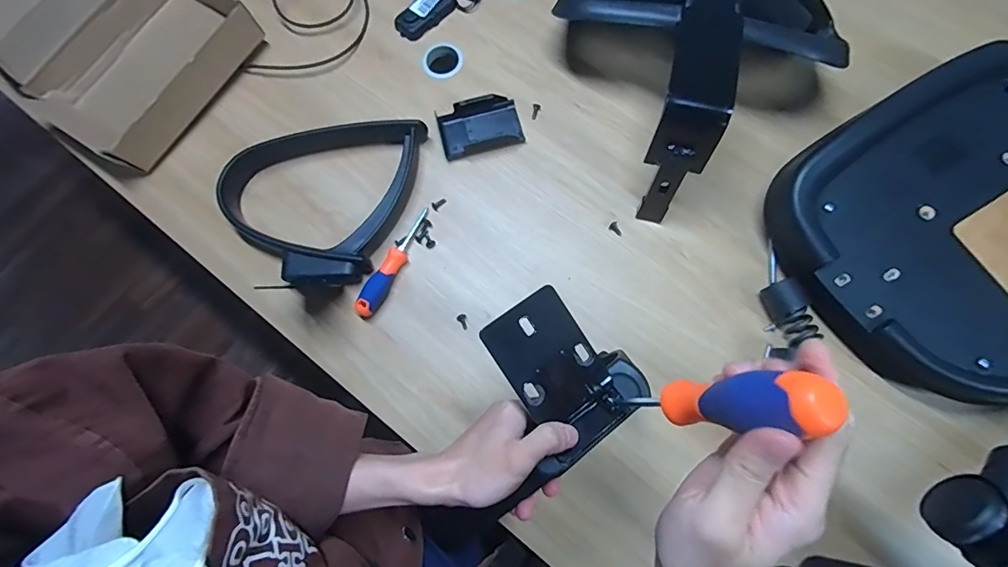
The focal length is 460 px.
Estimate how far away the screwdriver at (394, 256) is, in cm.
66.9
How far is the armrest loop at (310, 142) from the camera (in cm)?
68.9
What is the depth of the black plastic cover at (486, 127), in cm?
71.9
